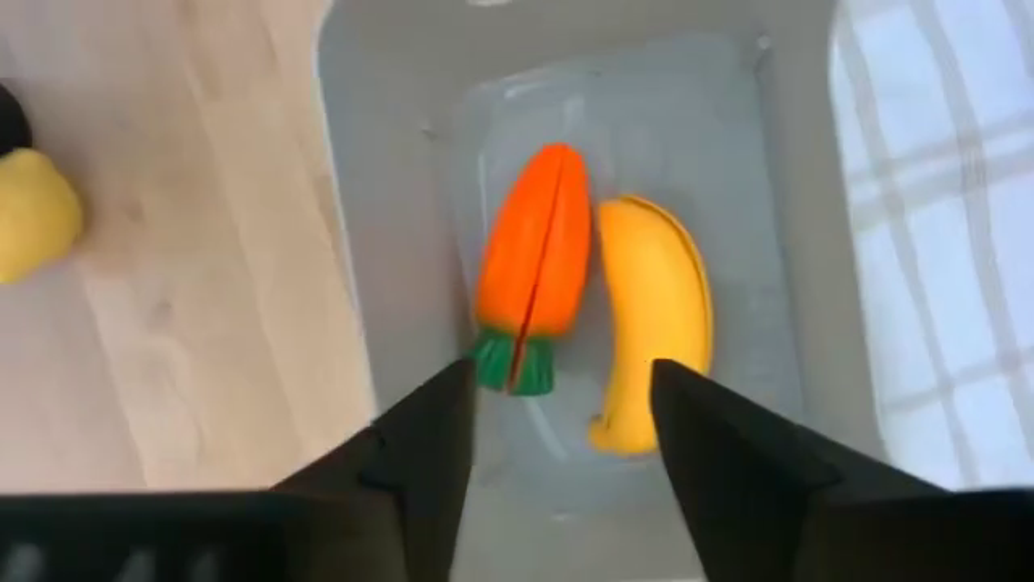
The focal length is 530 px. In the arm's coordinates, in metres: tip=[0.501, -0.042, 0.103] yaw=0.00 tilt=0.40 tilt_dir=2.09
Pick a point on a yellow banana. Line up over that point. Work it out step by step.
Yellow banana: pixel (656, 316)
Where the gripper would land: (598, 343)
Error right in the image ≈ 0.021 m
Error up in the image ≈ 0.012 m
Image right, in the arm's axes = (cos(yaw), sin(yaw)) = (cos(0.00), sin(0.00)) = (1.000, 0.000)
Image up, in the arm's axes = (-sin(yaw), cos(yaw)) = (0.000, 1.000)
Move = error right × image right + error up × image up = 0.021 × (1.000, 0.000) + 0.012 × (0.000, 1.000) = (0.021, 0.012) m
Target = tip + move = (0.501, -0.042) + (0.021, 0.012) = (0.522, -0.030) m
Length of the move = √(0.021² + 0.012²) = 0.024 m
Lined up before the move (within 0.02 m)? 0.024 ≥ 0.02, so no
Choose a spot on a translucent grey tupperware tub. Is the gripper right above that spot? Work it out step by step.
Translucent grey tupperware tub: pixel (364, 210)
Where the gripper would land: (598, 343)
Error right in the image ≈ -0.067 m
Error up in the image ≈ 0.044 m
Image right, in the arm's axes = (cos(yaw), sin(yaw)) = (cos(0.00), sin(0.00)) = (1.000, 0.000)
Image up, in the arm's axes = (-sin(yaw), cos(yaw)) = (0.000, 1.000)
Move = error right × image right + error up × image up = -0.067 × (1.000, 0.000) + 0.044 × (0.000, 1.000) = (-0.067, 0.044) m
Target = tip + move = (0.501, -0.042) + (-0.067, 0.044) = (0.434, 0.002) m
Length of the move = √((-0.067)² + 0.044²) = 0.080 m
Lined up (within 0.02 m)? 0.080 ≥ 0.02, so no
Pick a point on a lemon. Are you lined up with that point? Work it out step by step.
Lemon: pixel (33, 210)
Where the gripper would land: (598, 343)
Error right in the image ≈ -0.246 m
Error up in the image ≈ 0.055 m
Image right, in the arm's axes = (cos(yaw), sin(yaw)) = (cos(0.00), sin(0.00)) = (1.000, 0.000)
Image up, in the arm's axes = (-sin(yaw), cos(yaw)) = (0.000, 1.000)
Move = error right × image right + error up × image up = -0.246 × (1.000, 0.000) + 0.055 × (0.000, 1.000) = (-0.246, 0.055) m
Target = tip + move = (0.501, -0.042) + (-0.246, 0.055) = (0.255, 0.013) m
Length of the move = √((-0.246)² + 0.055²) = 0.252 m
Lined up (within 0.02 m)? 0.252 ≥ 0.02, so no
